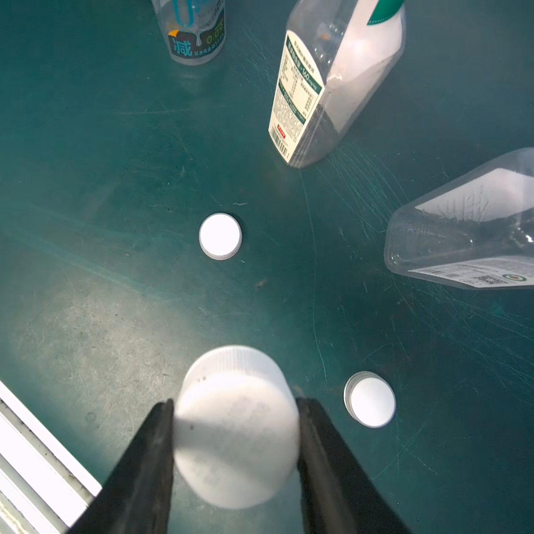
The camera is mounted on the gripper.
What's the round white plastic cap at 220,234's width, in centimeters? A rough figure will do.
Roughly 4 cm.
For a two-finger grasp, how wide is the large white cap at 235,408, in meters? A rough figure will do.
Roughly 0.03 m.
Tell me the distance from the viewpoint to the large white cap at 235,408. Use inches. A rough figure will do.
Roughly 3 in.
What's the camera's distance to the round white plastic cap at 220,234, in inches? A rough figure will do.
Roughly 11 in.
